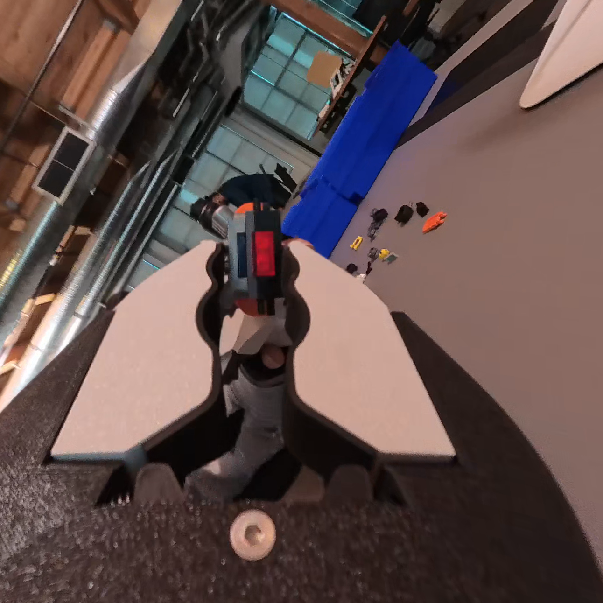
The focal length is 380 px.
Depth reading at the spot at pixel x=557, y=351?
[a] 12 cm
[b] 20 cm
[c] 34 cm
[b] 20 cm
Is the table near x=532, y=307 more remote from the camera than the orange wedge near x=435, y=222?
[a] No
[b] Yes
[a] No
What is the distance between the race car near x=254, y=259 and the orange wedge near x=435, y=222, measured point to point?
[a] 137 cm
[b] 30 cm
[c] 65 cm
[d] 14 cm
[b] 30 cm
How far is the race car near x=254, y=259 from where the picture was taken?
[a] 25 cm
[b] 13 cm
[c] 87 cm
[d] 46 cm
[b] 13 cm
